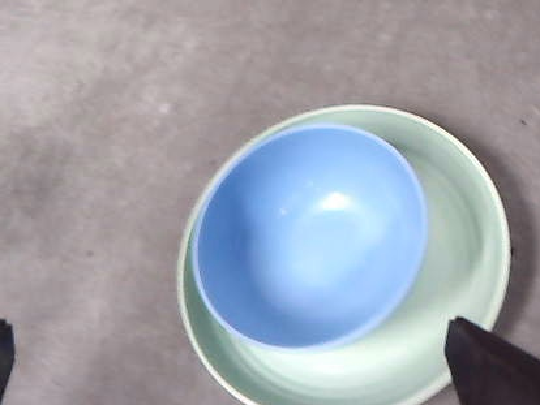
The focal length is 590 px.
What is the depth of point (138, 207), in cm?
45.9
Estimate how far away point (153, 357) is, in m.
0.400
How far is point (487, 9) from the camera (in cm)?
39.6
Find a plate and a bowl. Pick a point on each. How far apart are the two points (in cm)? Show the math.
Plate: at (462, 276), depth ~ 33.4 cm
Bowl: at (308, 235), depth ~ 38.3 cm
Difference across the image ~ 8.3 cm
Depth difference = 38.3 - 33.4 = 4.9 cm
Straight-line distance = sqrt(difference across the image**2 + depth difference**2) = sqrt(8.3**2 + 4.9**2) = 9.6 cm
